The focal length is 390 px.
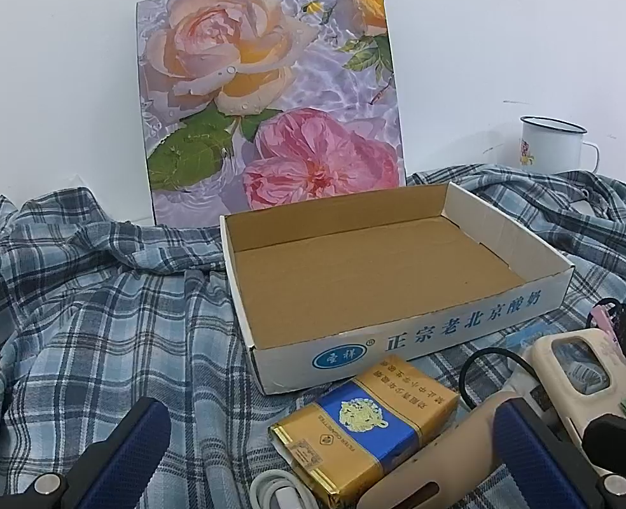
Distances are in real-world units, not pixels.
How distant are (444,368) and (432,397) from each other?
50 mm

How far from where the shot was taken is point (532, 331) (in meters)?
0.22

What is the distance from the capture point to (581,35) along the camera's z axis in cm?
52.2

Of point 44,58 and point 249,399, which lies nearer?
point 249,399

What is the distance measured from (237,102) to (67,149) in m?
0.25

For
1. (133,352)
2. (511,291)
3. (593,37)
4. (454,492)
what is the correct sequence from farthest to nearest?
(593,37) > (133,352) > (511,291) > (454,492)

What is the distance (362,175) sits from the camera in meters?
0.45

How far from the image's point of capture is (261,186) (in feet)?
1.43

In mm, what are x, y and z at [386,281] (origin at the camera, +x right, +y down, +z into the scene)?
(60, 22, 313)

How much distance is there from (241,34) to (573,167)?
1.582 feet

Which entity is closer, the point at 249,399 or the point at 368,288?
the point at 249,399

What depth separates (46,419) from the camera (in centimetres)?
19.7

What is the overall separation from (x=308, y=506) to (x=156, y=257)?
258 mm

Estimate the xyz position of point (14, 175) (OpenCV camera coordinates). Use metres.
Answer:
(-0.430, -0.123, 0.435)

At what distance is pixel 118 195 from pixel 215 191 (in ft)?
0.57

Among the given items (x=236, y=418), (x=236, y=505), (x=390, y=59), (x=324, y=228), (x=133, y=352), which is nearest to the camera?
(x=236, y=505)

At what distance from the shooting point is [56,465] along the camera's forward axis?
0.17 metres

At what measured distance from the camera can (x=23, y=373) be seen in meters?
0.23

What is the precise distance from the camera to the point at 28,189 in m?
0.45

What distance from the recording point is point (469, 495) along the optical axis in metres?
0.15

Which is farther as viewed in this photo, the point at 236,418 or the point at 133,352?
the point at 133,352

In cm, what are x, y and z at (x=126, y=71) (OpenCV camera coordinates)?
(-24.1, -24.0, 42.5)

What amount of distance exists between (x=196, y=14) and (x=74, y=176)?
10.57 inches
